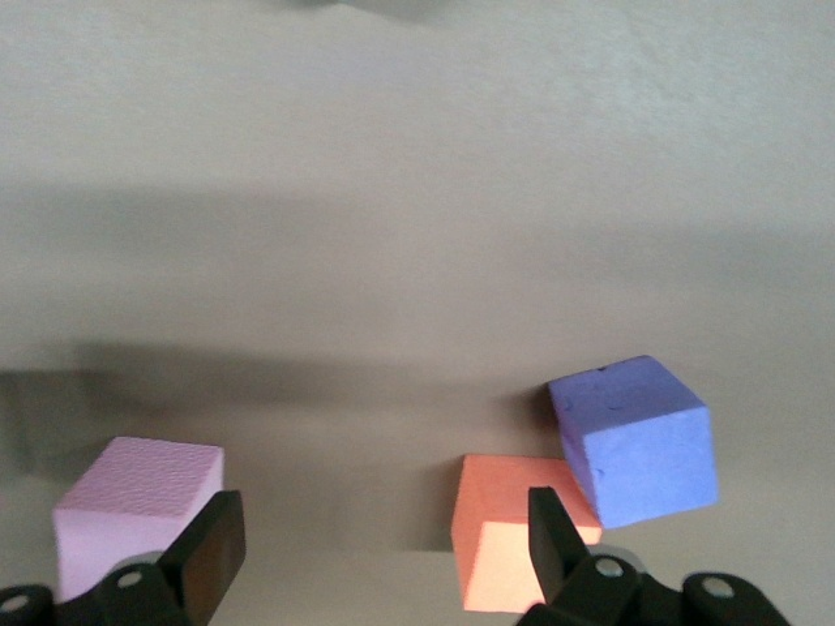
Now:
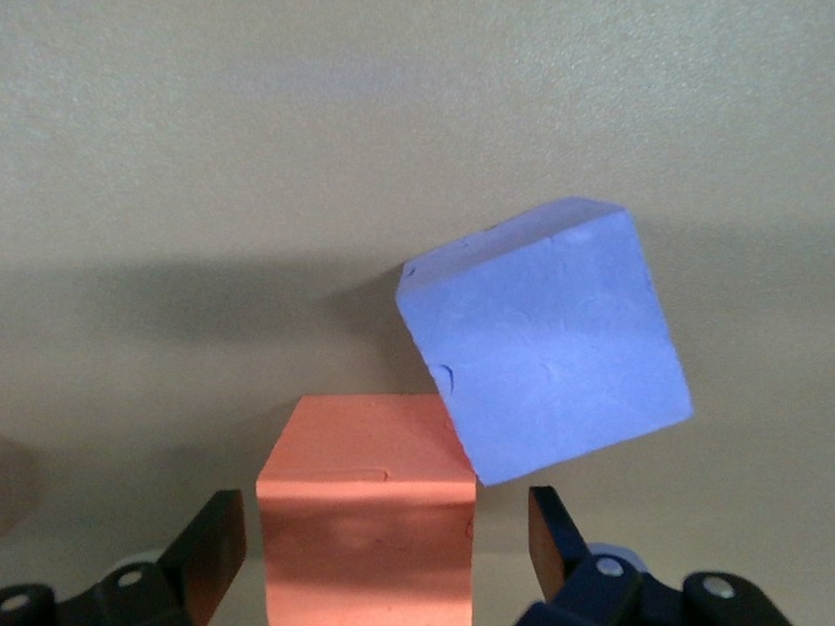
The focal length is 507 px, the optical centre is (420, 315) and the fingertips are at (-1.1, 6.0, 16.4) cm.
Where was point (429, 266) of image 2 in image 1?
[583, 404]
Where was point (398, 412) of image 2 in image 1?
[532, 472]
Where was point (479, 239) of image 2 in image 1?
[605, 384]
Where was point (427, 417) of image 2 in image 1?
[551, 478]
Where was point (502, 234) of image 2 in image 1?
[623, 386]
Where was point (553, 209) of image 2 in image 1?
[649, 373]
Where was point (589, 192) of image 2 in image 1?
[661, 352]
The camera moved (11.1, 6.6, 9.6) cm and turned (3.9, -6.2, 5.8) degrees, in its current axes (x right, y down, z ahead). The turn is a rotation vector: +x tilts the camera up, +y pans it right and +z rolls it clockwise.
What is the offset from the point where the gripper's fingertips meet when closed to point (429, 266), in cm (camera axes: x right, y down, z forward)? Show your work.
Match in image 1: (583, 404)
Lens distortion: small
Corrected for the turn = (583, 404) rotated by (-3.9, 6.2, -5.8) degrees = (659, 424)
Shift in x = 659 − 429 = 230 px
Pixels from centre = 659 − 420 = 239 px
Depth = (focal length × move right − pixels from centre × move ahead) / shift = (507 × 11.1 − 239 × 9.6) / 230 = (5627.7 − 2294.4) / 230 = 3333.3 / 230 = 14.5 cm
Right of the camera = (x − centre x) × depth / focal length = (429 − 420) × 14.5 / 507 = 0.3 cm
Down from the camera = (y − centre y) × depth / focal length = (266 − 315) × 14.5 / 507 = -1.4 cm
Offset = (right, down, depth) − fingertips = (0.3, -1.4, 14.5) − (-1.1, 6.0, 16.4) = (1.4, -7.4, -1.9) cm
Would the fingertips close on that exact spot? no
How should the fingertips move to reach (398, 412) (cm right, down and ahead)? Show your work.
Match in image 1: (532, 472)
Lens distortion: small
Corrected for the turn = (532, 472) rotated by (-3.9, 6.2, -5.8) degrees = (613, 501)
Shift in x = 613 − 398 = 215 px
Pixels from centre = 613 − 420 = 193 px
Depth = (focal length × move right − pixels from centre × move ahead) / shift = (507 × 11.1 − 193 × 9.6) / 215 = (5627.7 − 1852.8) / 215 = 3774.9 / 215 = 17.6 cm
Right of the camera = (x − centre x) × depth / focal length = (398 − 420) × 17.6 / 507 = -0.8 cm
Down from the camera = (y − centre y) × depth / focal length = (412 − 315) × 17.6 / 507 = 3.4 cm
Offset = (right, down, depth) − fingertips = (-0.8, 3.4, 17.6) − (-1.1, 6.0, 16.4) = (0.3, -2.6, 1.2) cm
Would the fingertips close on that exact spot? no
